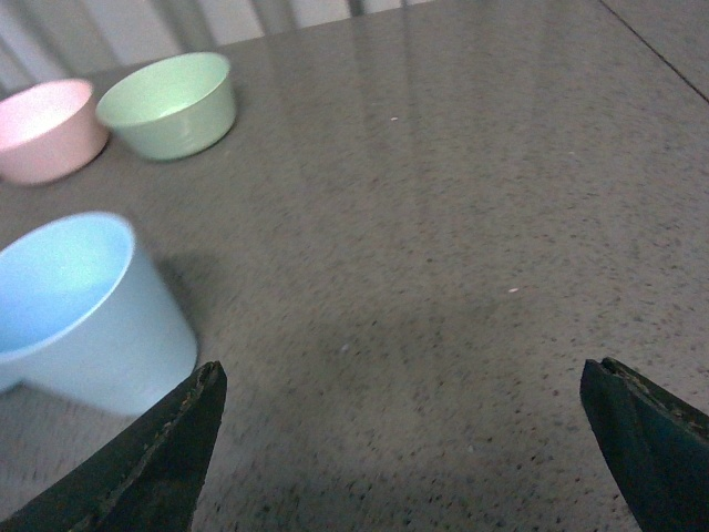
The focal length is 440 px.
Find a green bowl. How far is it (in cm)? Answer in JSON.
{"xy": [149, 99], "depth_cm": 41.7}
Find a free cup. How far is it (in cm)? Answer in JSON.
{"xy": [94, 331], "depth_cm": 16.8}
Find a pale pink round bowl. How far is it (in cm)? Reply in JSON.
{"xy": [52, 135], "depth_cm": 36.9}
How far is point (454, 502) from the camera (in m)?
0.18
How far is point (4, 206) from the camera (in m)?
0.39
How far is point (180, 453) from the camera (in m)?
0.08
